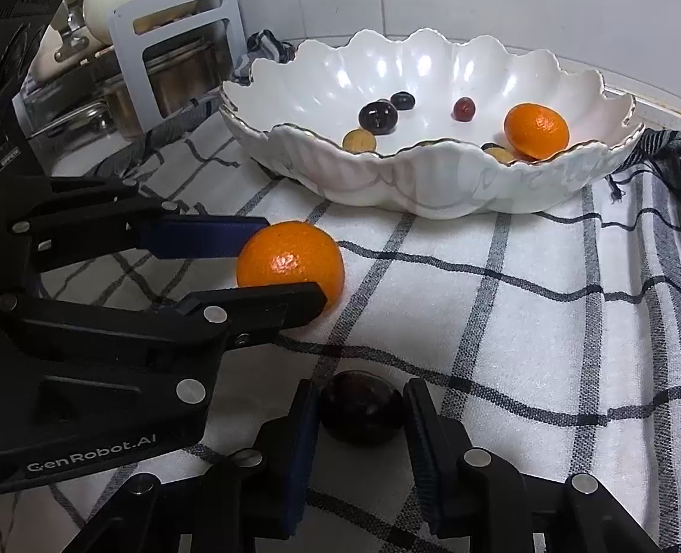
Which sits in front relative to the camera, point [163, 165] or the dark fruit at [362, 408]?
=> dark fruit at [362, 408]
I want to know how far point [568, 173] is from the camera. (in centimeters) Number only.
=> 12.8
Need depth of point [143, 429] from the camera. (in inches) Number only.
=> 2.4
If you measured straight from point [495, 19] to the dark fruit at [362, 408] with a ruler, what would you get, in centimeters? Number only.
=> 37.6
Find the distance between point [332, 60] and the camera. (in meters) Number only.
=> 0.297
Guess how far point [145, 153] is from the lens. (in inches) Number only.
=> 12.2
